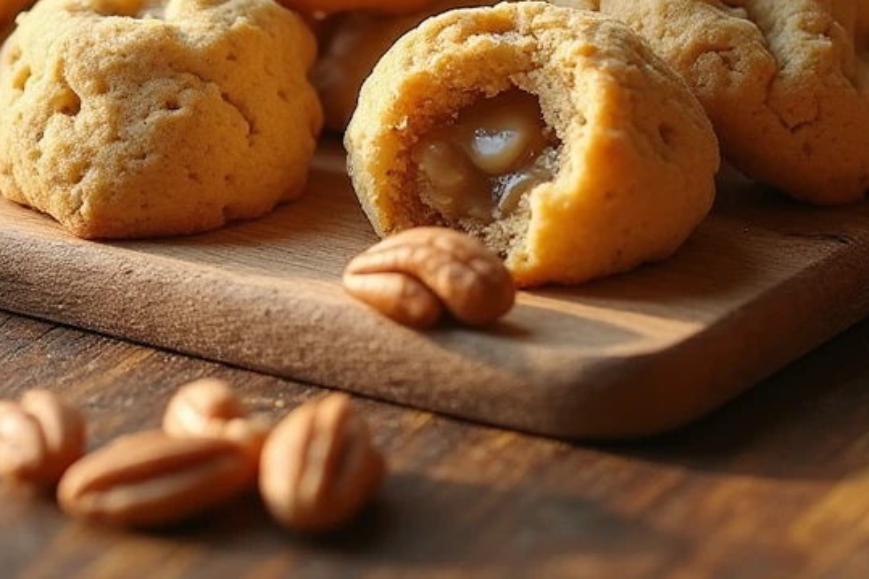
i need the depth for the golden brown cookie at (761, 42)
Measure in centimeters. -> Depth: 55.1 centimeters.
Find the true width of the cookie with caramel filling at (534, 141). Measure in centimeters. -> The cookie with caramel filling at (534, 141): about 5.1 centimeters.
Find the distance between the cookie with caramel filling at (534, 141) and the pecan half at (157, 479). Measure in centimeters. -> Somewhere around 8.2 centimeters.
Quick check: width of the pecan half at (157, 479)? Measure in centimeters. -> I'd say 1.2 centimeters.
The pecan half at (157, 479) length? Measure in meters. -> 0.026 meters.
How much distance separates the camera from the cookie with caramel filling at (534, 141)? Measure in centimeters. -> Looks like 53.6 centimeters.
